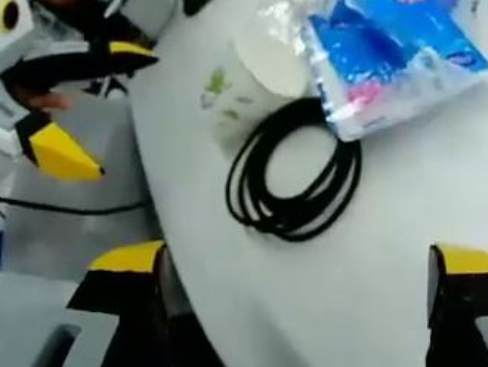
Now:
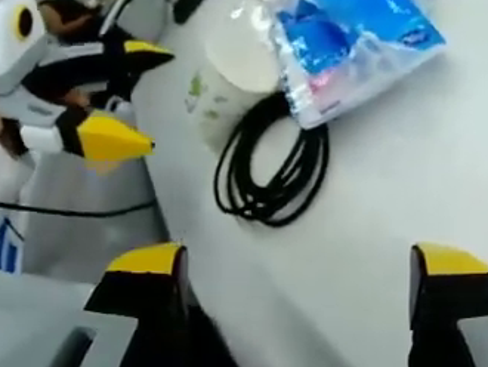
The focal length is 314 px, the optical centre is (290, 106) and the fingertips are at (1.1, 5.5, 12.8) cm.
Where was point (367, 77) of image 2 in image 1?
[418, 94]
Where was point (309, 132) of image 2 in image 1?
[345, 145]
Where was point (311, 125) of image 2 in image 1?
[351, 137]
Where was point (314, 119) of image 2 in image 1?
[354, 131]
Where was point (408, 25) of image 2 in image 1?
[454, 46]
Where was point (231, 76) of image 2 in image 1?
[259, 75]
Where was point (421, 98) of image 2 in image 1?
[461, 121]
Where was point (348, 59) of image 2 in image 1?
[401, 73]
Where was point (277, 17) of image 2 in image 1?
[309, 20]
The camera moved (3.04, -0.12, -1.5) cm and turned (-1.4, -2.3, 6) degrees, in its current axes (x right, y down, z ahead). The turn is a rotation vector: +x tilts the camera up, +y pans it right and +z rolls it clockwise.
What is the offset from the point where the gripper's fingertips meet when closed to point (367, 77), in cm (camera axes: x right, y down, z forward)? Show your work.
Same point in image 1: (418, 94)
Lens distortion: too large to triangulate
Depth ≈ 16.9 cm
Right of the camera = (x - centre x) × depth / focal length = (367 - 290) × 16.9 / 314 = 4.1 cm
Down from the camera = (y - centre y) × depth / focal length = (77 - 106) × 16.9 / 314 = -1.6 cm
Offset = (right, down, depth) - fingertips = (4.1, -1.6, 16.9) - (1.1, 5.5, 12.8) = (3.0, -7.1, 4.1) cm
Is that point where the fingertips would close? no
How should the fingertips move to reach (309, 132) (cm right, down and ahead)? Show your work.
Same point in image 1: (345, 145)
Lens distortion: small
Without the rotation = (345, 145) rotated by (1.4, 2.3, -6) degrees = (361, 131)
Shift in x = 361 - 309 = 52 px
Pixels from centre = 361 - 290 = 71 px
Depth = (focal length × move right - pixels from centre × move ahead) / shift = (314 × 3.04 - 71 × (-1.5)) / 52 = (954.56 - (-106.5)) / 52 = 1061.06 / 52 = 20.4 cm
Right of the camera = (x - centre x) × depth / focal length = (309 - 290) × 20.4 / 314 = 1.2 cm
Down from the camera = (y - centre y) × depth / focal length = (132 - 106) × 20.4 / 314 = 1.7 cm
Offset = (right, down, depth) - fingertips = (1.2, 1.7, 20.4) - (1.1, 5.5, 12.8) = (0.1, -3.8, 7.6) cm
Is that point where the fingertips would close? no
